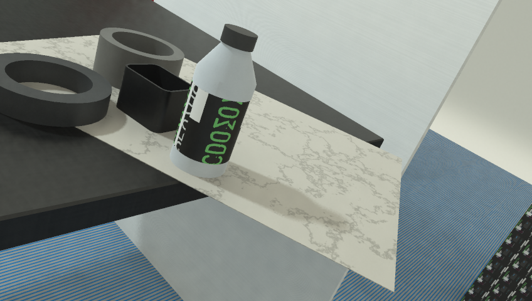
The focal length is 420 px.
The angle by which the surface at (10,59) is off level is 2°.
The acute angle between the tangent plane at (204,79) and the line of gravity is 0°.
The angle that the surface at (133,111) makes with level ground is 90°.
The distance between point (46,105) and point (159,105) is 10.1 cm.
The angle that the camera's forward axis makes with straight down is 67°.
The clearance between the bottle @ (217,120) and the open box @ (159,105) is 2.9 cm.
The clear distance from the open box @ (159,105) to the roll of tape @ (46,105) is 1.1 cm.
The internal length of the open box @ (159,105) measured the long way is 6.3 cm.
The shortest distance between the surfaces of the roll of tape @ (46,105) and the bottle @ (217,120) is 7.7 cm.
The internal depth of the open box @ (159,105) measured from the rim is 4.5 cm.
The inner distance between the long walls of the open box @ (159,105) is 4.5 cm.
